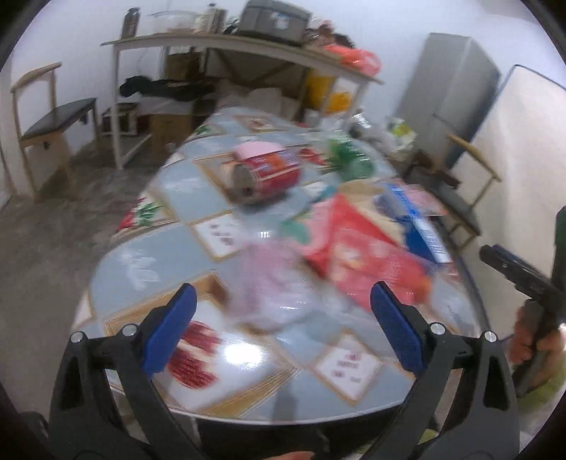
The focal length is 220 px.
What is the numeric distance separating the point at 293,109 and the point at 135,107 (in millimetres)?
1141

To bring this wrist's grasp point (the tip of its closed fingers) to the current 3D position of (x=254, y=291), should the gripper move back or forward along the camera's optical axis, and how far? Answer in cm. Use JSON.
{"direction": "forward", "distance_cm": 8.5}

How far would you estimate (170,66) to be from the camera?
1.091 metres

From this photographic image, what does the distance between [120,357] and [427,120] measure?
82.28 inches

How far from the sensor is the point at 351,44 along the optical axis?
121.6 cm

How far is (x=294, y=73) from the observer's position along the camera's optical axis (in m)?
1.359

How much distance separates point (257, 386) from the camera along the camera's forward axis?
0.147 metres

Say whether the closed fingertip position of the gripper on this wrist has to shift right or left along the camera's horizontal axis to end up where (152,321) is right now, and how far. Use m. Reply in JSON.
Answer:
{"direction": "left", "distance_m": 0.053}

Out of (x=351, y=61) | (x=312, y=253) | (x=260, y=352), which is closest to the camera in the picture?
(x=260, y=352)

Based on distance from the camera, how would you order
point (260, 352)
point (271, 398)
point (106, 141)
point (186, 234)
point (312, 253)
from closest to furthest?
point (271, 398) → point (260, 352) → point (186, 234) → point (312, 253) → point (106, 141)

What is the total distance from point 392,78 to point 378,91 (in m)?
0.223

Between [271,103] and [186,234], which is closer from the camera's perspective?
[186,234]

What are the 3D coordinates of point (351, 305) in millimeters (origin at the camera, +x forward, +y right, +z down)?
(233, 78, 93)

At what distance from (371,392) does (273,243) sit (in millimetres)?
210

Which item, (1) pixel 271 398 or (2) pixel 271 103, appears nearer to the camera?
(1) pixel 271 398

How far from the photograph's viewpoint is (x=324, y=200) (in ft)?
1.029

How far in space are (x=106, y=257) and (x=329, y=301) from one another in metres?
0.256

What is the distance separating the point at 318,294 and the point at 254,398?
13.2cm

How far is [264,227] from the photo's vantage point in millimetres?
285

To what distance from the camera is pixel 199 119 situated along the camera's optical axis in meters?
0.981

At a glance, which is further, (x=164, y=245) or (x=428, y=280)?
(x=428, y=280)

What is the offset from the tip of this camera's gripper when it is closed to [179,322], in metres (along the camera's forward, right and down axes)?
(-0.047, -0.047, 0.009)

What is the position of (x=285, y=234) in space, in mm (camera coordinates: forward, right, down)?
(278, 2, 11)

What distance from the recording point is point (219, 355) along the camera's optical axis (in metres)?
0.158

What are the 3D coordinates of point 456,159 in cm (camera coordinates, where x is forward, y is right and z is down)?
(144.1, 156.0, -59.5)

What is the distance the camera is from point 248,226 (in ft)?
0.910

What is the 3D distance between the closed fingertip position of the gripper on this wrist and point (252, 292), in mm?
96
